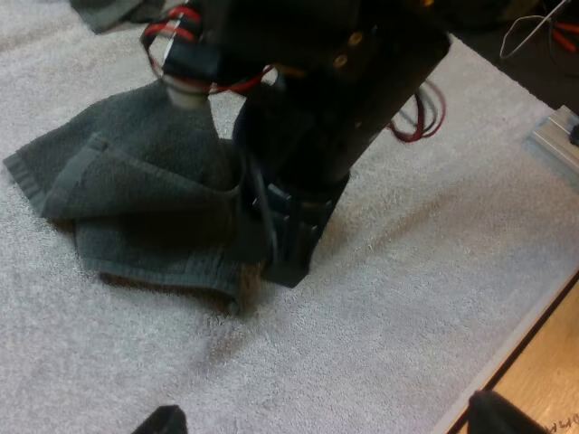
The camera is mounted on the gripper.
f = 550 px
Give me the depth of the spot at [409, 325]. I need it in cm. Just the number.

39.1

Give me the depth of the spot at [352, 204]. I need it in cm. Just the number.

43.7

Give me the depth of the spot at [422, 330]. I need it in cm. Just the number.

39.2

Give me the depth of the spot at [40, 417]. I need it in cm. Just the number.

30.6

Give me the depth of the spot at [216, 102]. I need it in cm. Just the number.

46.1

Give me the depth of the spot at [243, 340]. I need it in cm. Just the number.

35.7

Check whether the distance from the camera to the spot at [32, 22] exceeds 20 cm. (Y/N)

Y

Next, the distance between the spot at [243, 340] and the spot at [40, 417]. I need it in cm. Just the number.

12.2

